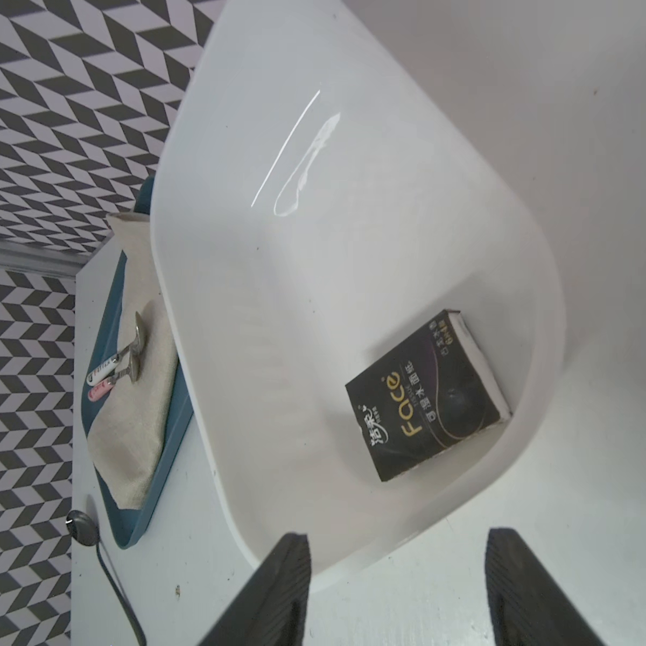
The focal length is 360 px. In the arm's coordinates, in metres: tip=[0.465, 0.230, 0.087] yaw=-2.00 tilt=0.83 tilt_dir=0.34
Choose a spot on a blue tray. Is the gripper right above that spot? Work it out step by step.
Blue tray: pixel (130, 521)
Going straight down, the gripper lands at: (479, 479)
Gap right in the picture ~ -0.360 m
Gap up in the picture ~ -0.102 m
Picture right, in the arm's axes = (cos(yaw), sin(yaw)) = (cos(-2.00), sin(-2.00)) = (-0.416, -0.909)
Picture up, in the arm's axes = (-sin(yaw), cos(yaw)) = (0.909, -0.416)
Move = gap right * picture right + gap up * picture up = -0.360 * (-0.416, -0.909) + (-0.102) * (0.909, -0.416) = (0.057, 0.370) m
New position = tip + move = (0.465, 0.230) + (0.057, 0.370) = (0.522, 0.600) m
Length of the move = sqrt(0.057**2 + 0.370**2) = 0.374 m
Lined up (within 0.02 m)? 0.374 >= 0.02, so no
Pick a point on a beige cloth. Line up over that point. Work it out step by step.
Beige cloth: pixel (127, 434)
Going straight down, the gripper lands at: (479, 479)
Gap right in the picture ~ -0.347 m
Gap up in the picture ~ -0.019 m (measured parallel to the ground, though from here the point appears above the landing spot)
Picture right, in the arm's axes = (cos(yaw), sin(yaw)) = (cos(-2.00), sin(-2.00)) = (-0.416, -0.909)
Picture up, in the arm's axes = (-sin(yaw), cos(yaw)) = (0.909, -0.416)
Move = gap right * picture right + gap up * picture up = -0.347 * (-0.416, -0.909) + (-0.019) * (0.909, -0.416) = (0.127, 0.323) m
New position = tip + move = (0.465, 0.230) + (0.127, 0.323) = (0.592, 0.553) m
Length of the move = sqrt(0.127**2 + 0.323**2) = 0.347 m
Already lined up (within 0.02 m)? 0.347 >= 0.02, so no
